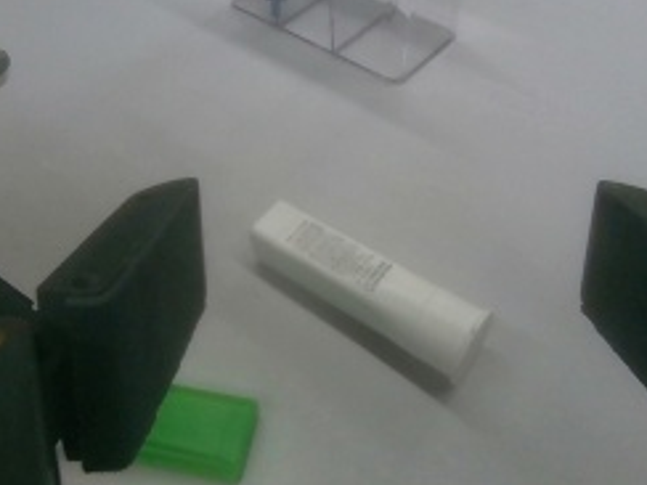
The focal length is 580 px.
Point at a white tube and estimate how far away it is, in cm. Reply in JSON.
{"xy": [422, 316], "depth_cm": 18.2}
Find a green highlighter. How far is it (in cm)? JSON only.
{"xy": [200, 441], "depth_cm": 17.3}
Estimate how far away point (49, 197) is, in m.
0.249
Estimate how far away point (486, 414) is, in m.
0.185
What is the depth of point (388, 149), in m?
0.265
